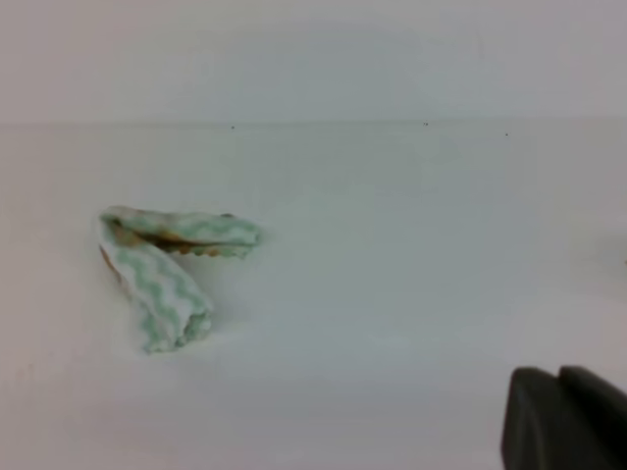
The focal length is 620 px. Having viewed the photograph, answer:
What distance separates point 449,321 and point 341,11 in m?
0.29

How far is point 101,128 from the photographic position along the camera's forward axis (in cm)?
59.4

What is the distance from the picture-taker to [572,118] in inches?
24.03

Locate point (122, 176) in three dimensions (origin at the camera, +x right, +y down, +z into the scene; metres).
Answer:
(-0.161, -0.049, 0.524)

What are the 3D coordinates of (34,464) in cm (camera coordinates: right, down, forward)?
(-13.6, 11.1, 29.8)

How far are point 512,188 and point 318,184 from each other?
6.62 inches

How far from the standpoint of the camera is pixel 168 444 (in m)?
0.32

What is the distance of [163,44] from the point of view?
1.837 ft

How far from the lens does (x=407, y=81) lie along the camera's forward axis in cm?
58.4

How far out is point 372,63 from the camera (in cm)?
57.2

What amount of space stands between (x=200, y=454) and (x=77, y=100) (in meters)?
0.40

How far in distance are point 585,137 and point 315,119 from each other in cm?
25.8

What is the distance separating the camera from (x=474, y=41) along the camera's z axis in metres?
0.56

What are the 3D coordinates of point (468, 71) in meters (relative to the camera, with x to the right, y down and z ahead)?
(0.141, -0.149, 0.579)

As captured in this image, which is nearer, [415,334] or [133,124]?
[415,334]

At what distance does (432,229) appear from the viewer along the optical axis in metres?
0.49

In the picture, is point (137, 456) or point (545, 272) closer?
point (137, 456)

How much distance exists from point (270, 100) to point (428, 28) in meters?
0.16

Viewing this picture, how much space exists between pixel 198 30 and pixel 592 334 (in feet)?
1.31

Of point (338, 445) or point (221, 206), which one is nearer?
point (338, 445)

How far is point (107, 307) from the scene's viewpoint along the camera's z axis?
39.2 cm
